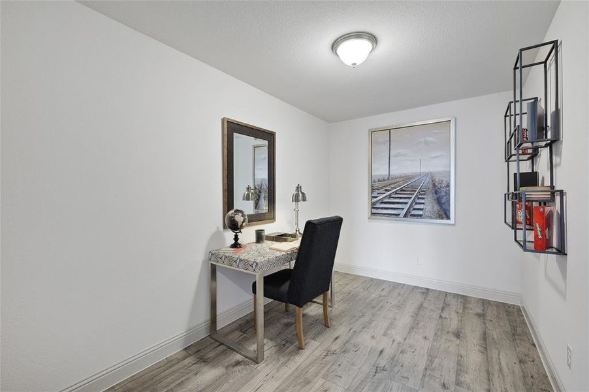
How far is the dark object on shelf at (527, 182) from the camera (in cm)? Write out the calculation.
Edge pixels: (513, 181), (538, 181)
True span ≈ 20.1 cm
Span in the image = 538 - 513 = 25 px
Focal length ≈ 270 px
Distance = focal length · true span / span in the image = 270 · 20.1 / 25 = 217.1 cm
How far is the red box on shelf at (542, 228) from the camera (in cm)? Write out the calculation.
Edge pixels: (543, 205), (543, 251)
True span ≈ 28.2 cm
Span in the image = 251 - 205 = 46 px
Distance = focal length · true span / span in the image = 270 · 28.2 / 46 = 165.5 cm
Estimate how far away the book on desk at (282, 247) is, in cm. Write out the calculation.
Edge pixels: (269, 248), (298, 246)
True span ≈ 26.0 cm
Span in the image = √((298 - 269)² + (248 - 246)²) = 29 px
Distance = focal length · true span / span in the image = 270 · 26.0 / 29 = 242.1 cm
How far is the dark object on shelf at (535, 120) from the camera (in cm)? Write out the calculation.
Edge pixels: (535, 100), (535, 141)
True span ≈ 25.0 cm
Span in the image = 141 - 100 = 41 px
Distance = focal length · true span / span in the image = 270 · 25.0 / 41 = 164.6 cm
